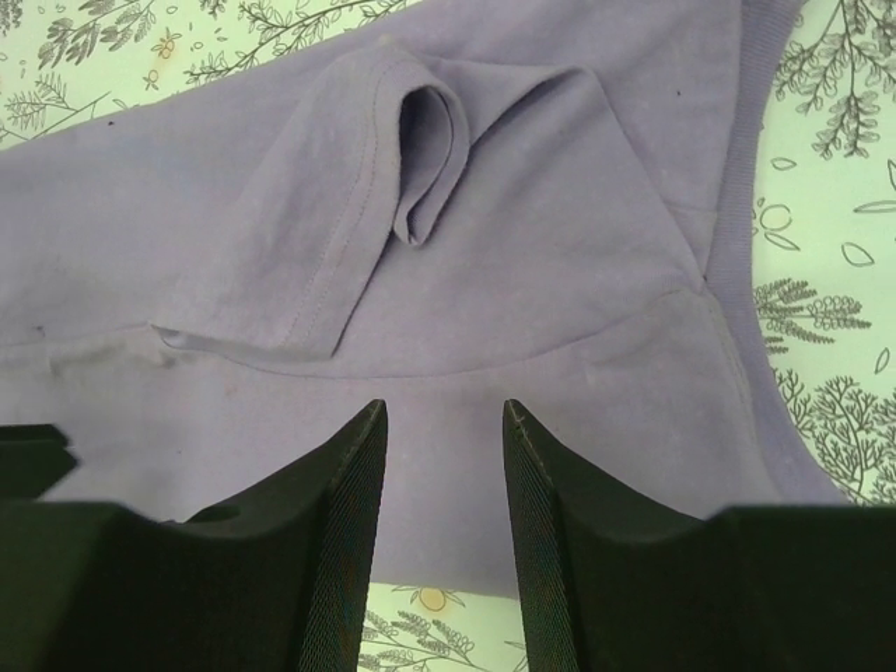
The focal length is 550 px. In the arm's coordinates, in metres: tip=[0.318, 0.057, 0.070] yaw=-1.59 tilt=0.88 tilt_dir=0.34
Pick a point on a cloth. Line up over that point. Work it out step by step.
Cloth: at (455, 209)
Where the gripper would land: (503, 385)
Offset right in the image ~ -0.015 m
Offset up in the image ~ 0.063 m
Image right, in the arm's axes = (cos(yaw), sin(yaw)) = (cos(-1.59), sin(-1.59)) = (-0.019, -1.000)
Image up, in the arm's axes = (-sin(yaw), cos(yaw)) = (1.000, -0.019)
Move = offset right * image right + offset up * image up = -0.015 * (-0.019, -1.000) + 0.063 * (1.000, -0.019) = (0.063, 0.014) m
Target = tip + move = (0.318, 0.057) + (0.063, 0.014) = (0.381, 0.071) m
Length of the move = sqrt(0.063**2 + 0.014**2) = 0.065 m
Lined up already (within 0.02 m)? 0.065 >= 0.02, so no
